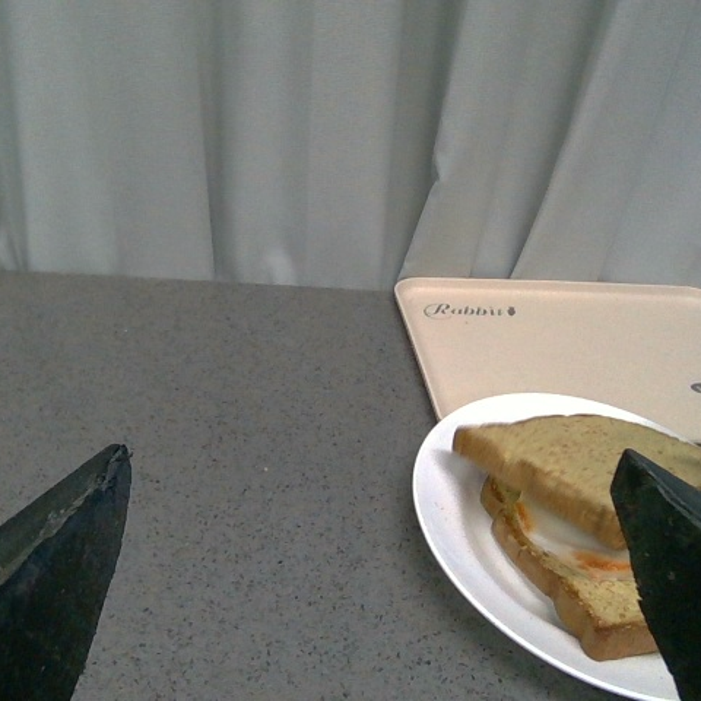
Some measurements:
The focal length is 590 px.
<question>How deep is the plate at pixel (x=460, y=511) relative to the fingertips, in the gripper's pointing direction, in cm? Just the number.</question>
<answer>19.1</answer>
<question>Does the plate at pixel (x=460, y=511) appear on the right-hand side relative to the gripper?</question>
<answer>yep</answer>
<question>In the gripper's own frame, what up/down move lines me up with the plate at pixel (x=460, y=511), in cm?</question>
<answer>down by 20.0</answer>
